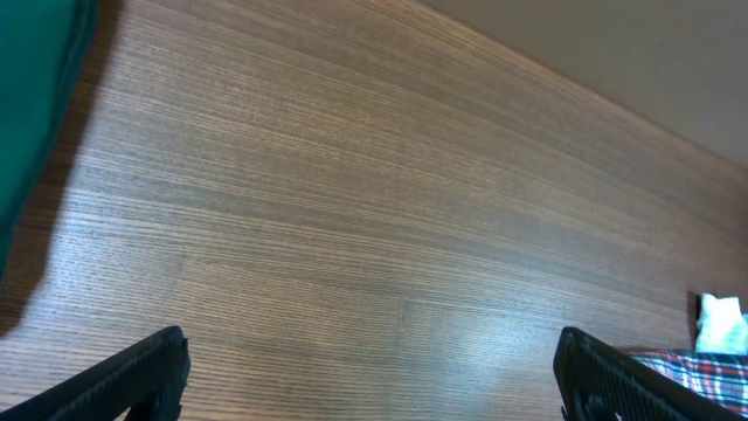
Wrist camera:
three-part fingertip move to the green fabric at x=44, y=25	left: 18.2 cm, then up: 7.3 cm, then forward: 16.0 cm
